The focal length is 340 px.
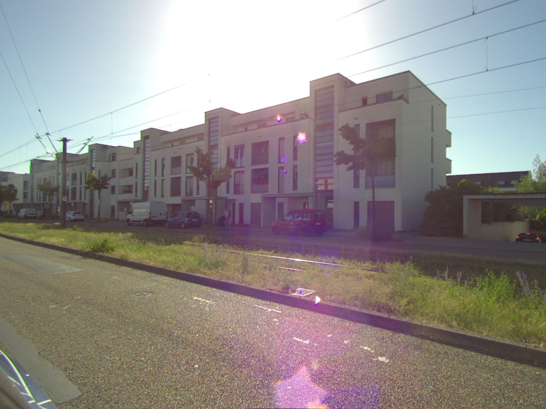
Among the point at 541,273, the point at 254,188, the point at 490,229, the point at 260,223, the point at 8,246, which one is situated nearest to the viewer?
the point at 541,273

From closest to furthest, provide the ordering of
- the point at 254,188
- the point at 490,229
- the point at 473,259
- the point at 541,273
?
the point at 541,273 → the point at 473,259 → the point at 490,229 → the point at 254,188

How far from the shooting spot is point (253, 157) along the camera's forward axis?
35.8 metres

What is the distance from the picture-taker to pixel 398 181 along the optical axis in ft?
82.8

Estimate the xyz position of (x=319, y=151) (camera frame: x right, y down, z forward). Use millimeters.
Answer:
(4329, -4756, 31510)

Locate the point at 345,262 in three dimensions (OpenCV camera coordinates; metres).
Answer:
(2.20, 1.68, 10.14)

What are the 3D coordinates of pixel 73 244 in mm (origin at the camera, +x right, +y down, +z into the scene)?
(-7319, 1448, 12843)

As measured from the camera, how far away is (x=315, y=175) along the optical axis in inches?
1216

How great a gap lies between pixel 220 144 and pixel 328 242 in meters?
25.1

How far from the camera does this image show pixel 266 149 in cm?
3660

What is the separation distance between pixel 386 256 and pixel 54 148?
26948 millimetres

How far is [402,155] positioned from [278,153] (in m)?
12.4

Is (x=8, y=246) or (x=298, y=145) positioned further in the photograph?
(x=298, y=145)

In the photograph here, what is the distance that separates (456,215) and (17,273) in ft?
71.2

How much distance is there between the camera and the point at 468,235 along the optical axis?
64.7 feet

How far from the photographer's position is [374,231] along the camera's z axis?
1878 cm

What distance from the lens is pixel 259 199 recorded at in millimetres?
34991

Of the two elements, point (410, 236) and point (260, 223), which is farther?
point (260, 223)

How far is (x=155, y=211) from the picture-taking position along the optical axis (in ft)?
114

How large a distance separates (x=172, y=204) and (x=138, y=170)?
36.0 ft

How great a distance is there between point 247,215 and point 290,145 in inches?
344

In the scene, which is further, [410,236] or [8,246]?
[410,236]

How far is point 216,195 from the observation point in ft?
138
